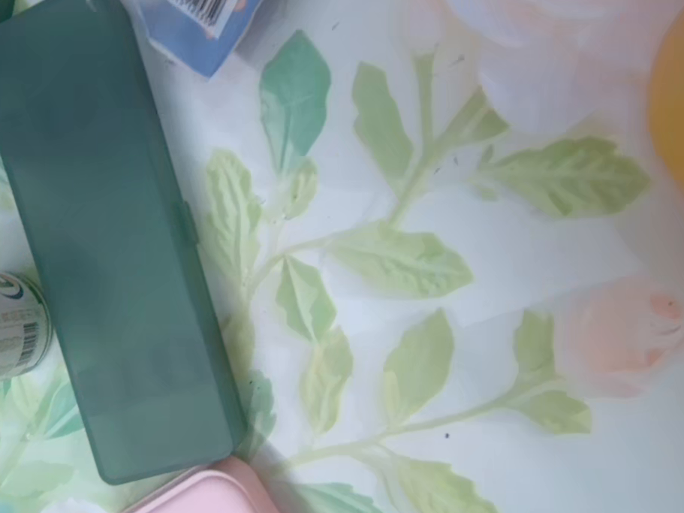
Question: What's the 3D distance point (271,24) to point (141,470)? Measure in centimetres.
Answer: 19.3 centimeters.

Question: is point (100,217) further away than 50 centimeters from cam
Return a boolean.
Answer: False

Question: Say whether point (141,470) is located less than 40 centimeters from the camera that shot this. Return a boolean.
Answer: True

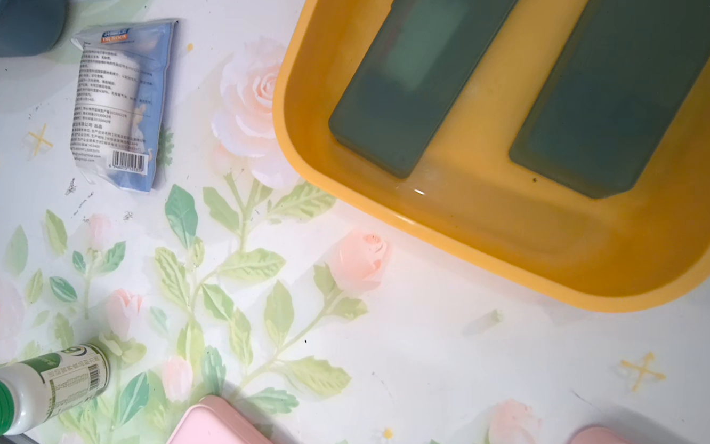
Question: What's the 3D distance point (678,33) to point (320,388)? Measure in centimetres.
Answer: 30.7 centimeters.

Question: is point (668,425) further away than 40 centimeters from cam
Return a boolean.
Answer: False

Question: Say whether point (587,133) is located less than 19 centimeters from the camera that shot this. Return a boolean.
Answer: False

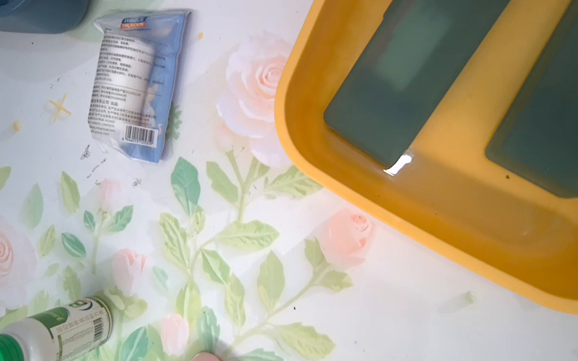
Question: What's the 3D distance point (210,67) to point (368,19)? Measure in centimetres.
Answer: 15.0 centimeters.

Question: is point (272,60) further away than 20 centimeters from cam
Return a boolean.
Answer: True

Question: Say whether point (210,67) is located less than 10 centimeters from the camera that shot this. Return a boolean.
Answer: False

